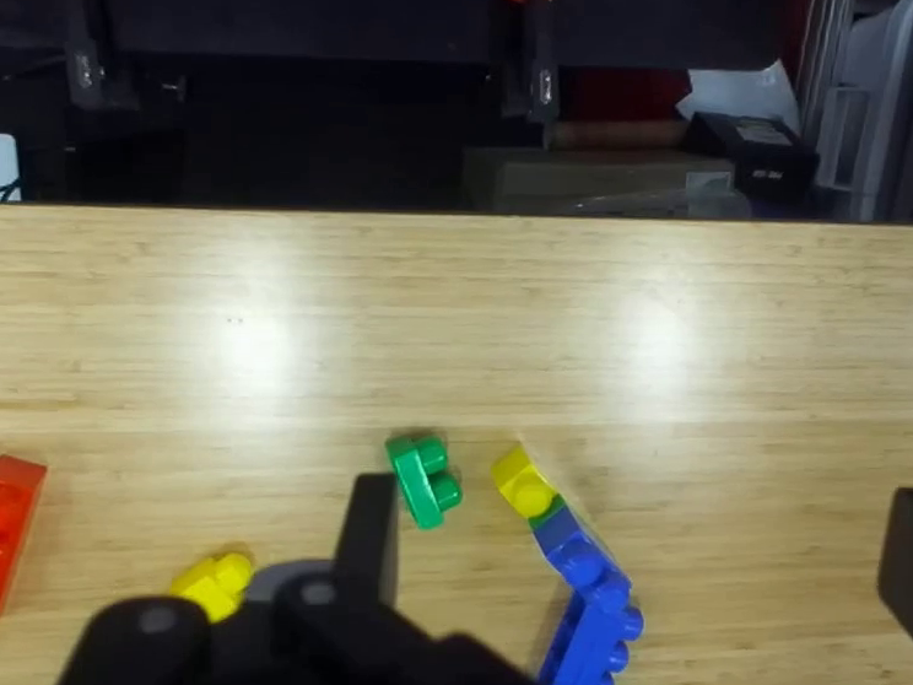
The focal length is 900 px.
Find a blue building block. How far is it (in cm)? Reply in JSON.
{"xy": [570, 548], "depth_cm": 60.3}
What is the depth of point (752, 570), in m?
0.757
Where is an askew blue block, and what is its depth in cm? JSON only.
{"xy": [587, 658], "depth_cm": 71.7}
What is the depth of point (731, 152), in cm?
140.5
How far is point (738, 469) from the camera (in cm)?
71.9
